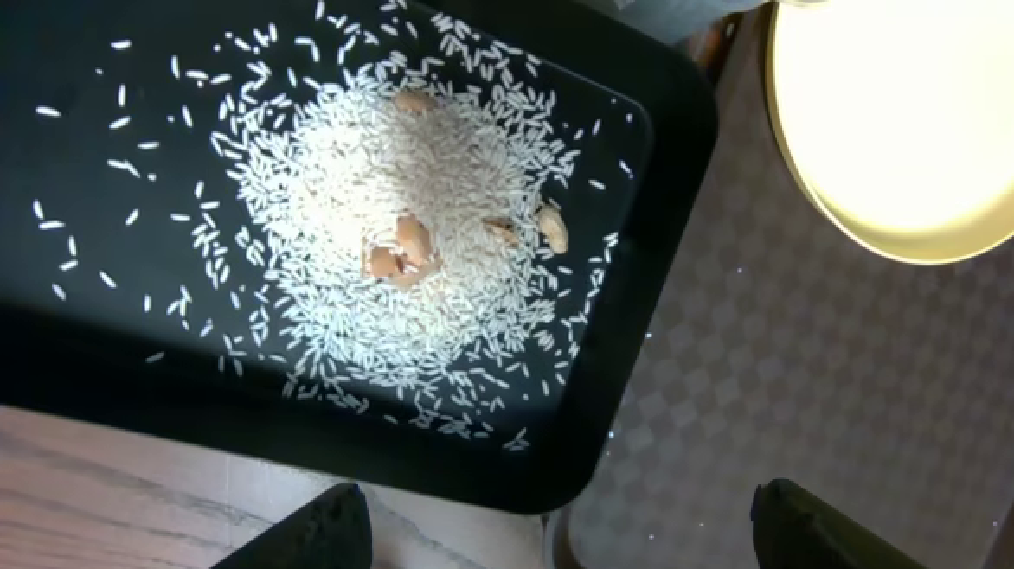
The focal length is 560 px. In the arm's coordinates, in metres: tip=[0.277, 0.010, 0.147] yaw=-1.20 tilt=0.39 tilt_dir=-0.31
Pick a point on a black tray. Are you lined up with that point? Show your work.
Black tray: at (82, 339)
Spot straight below the gripper: (465, 335)
Gap right in the image ≈ -0.145 m
Gap up in the image ≈ 0.004 m
Image right, in the arm's axes = (cos(yaw), sin(yaw)) = (cos(-1.20), sin(-1.20)) = (0.362, -0.932)
Image up, in the arm's axes = (-sin(yaw), cos(yaw)) = (0.932, 0.362)
Move = gap right * image right + gap up * image up = -0.145 * (0.362, -0.932) + 0.004 * (0.932, 0.362) = (-0.049, 0.137) m
Target = tip + move = (0.277, 0.010) + (-0.049, 0.137) = (0.228, 0.147) m
Distance to move = sqrt((-0.049)^2 + 0.137^2) = 0.145 m
Lined up (within 0.02 m)? 0.145 >= 0.02, so no
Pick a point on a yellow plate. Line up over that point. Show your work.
Yellow plate: at (936, 94)
Spot straight below the gripper: (465, 335)
Gap right in the image ≈ 0.232 m
Gap up in the image ≈ 0.114 m
Image right, in the arm's axes = (cos(yaw), sin(yaw)) = (cos(-1.20), sin(-1.20)) = (0.362, -0.932)
Image up, in the arm's axes = (-sin(yaw), cos(yaw)) = (0.932, 0.362)
Move = gap right * image right + gap up * image up = 0.232 * (0.362, -0.932) + 0.114 * (0.932, 0.362) = (0.190, -0.175) m
Target = tip + move = (0.277, 0.010) + (0.190, -0.175) = (0.467, -0.165) m
Distance to move = sqrt(0.190^2 + (-0.175)^2) = 0.258 m
Already lined up (within 0.02 m)? 0.258 >= 0.02, so no
